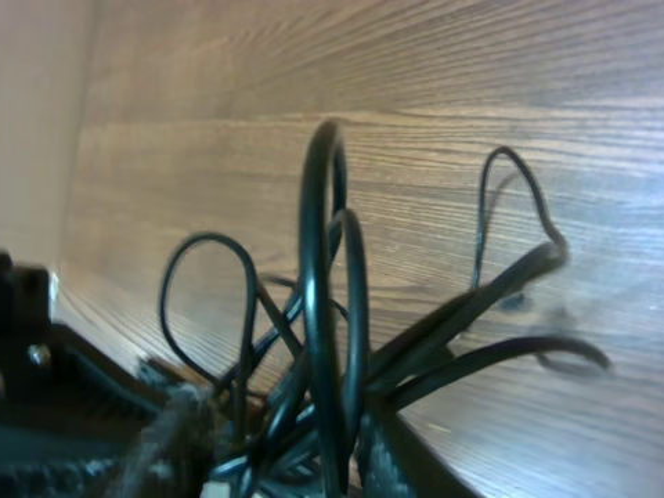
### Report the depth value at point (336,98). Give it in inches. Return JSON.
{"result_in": 19.4}

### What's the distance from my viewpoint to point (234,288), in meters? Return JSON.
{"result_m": 0.566}

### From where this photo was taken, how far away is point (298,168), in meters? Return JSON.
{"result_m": 0.519}

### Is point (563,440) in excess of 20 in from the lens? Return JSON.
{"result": false}

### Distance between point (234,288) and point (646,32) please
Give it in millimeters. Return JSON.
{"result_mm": 463}

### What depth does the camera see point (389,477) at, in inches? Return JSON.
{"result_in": 2.8}

